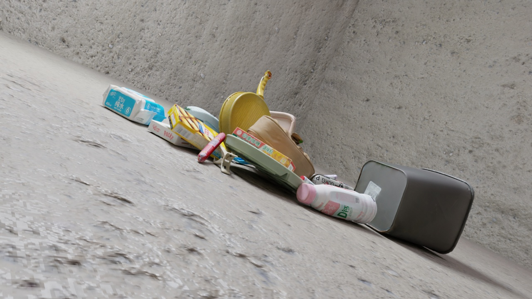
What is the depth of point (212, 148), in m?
0.782
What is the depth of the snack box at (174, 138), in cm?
89.5
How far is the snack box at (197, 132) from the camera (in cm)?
85.1
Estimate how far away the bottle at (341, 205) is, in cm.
81.6
